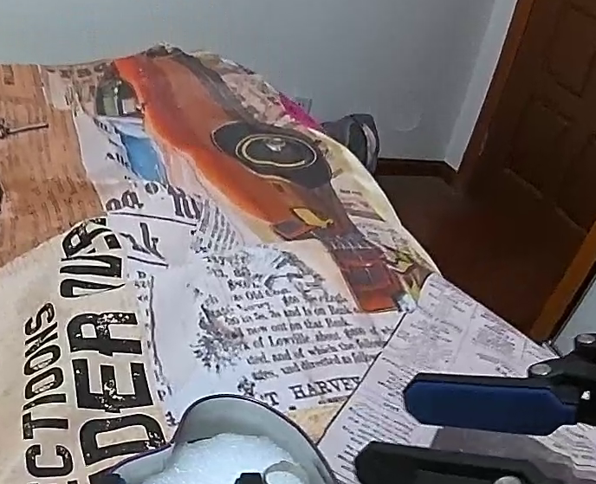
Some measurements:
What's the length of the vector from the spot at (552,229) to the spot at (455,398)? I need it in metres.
1.970
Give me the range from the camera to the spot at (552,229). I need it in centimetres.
189.6
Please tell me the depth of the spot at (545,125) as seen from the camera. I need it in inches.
74.4
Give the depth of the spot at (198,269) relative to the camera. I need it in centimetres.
34.5
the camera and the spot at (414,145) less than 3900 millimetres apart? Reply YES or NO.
YES.
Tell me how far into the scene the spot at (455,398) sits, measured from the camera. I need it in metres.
0.166
